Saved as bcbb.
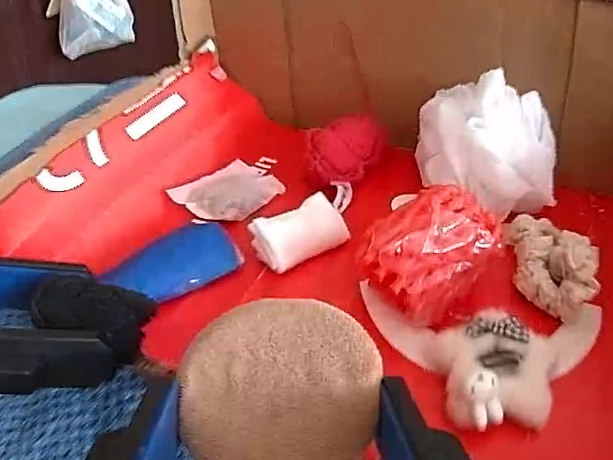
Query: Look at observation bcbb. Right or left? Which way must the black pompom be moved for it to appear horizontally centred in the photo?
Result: right
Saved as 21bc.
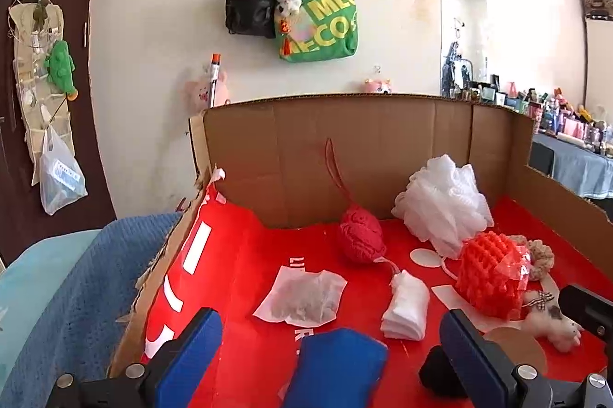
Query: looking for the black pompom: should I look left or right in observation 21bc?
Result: right
